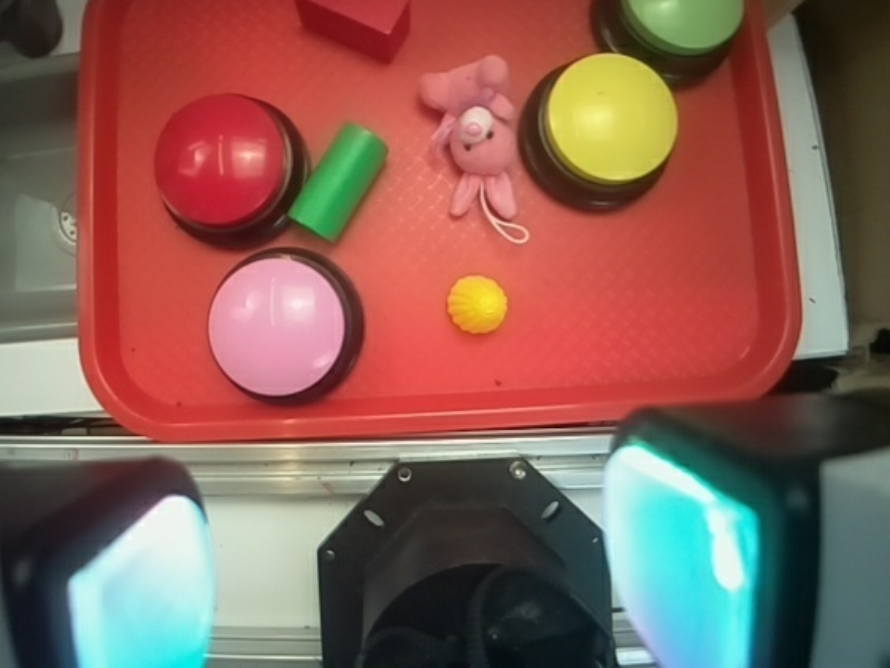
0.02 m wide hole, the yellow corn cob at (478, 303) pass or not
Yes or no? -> no
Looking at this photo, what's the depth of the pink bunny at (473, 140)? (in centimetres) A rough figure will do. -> Depth: 28 cm.
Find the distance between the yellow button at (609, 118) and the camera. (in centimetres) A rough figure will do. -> Roughly 27 cm from the viewpoint.
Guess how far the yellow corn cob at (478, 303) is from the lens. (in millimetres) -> The depth is 285 mm.
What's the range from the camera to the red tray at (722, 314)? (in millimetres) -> Somewhere near 305 mm.
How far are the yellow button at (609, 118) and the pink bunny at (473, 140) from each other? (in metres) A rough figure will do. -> 0.07 m
